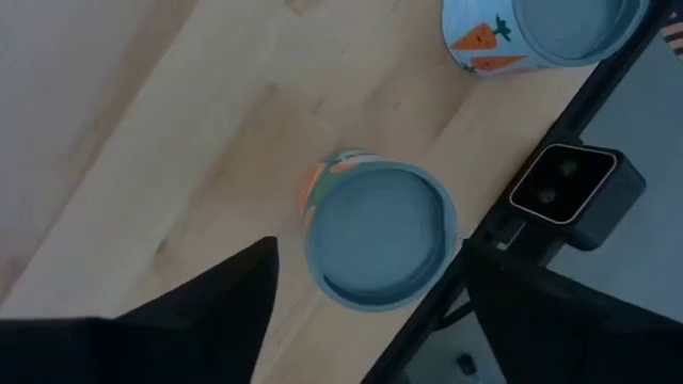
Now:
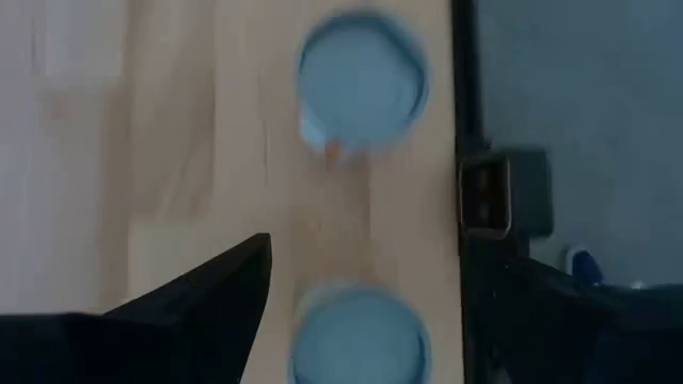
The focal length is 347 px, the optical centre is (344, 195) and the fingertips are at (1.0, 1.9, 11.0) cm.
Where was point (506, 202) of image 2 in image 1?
[585, 198]
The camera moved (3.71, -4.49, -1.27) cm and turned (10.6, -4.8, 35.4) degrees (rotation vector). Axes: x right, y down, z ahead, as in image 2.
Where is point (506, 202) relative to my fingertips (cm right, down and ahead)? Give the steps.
In image 1: (585, 198)
Lens distortion: small
Corrected for the turn = (585, 198) rotated by (-10.6, 4.8, -35.4) degrees = (597, 105)
Disparity in y = 105 - 202 = -97 px
Pixels from centre = 105 - 195 = -90 px
Depth = (focal length * move down - pixels from centre * move ahead) / disparity = (347 * (-4.49) - (-90) * (-1.27)) / (-97) = (-1558.03 - 114.3) / (-97) = -1672.33 / (-97) = 17.2 cm
Right of the camera = (x - centre x) * depth / focal length = (506 - 344) * 17.2 / 347 = 8.0 cm
Down from the camera = (y - centre y) * depth / focal length = (202 - 195) * 17.2 / 347 = 0.3 cm
From the fingertips = (right, down, depth) - fingertips = (8.0, 0.3, 17.2) - (1.0, 1.9, 11.0) = (7.0, -1.6, 6.2) cm
Between the fingers? no
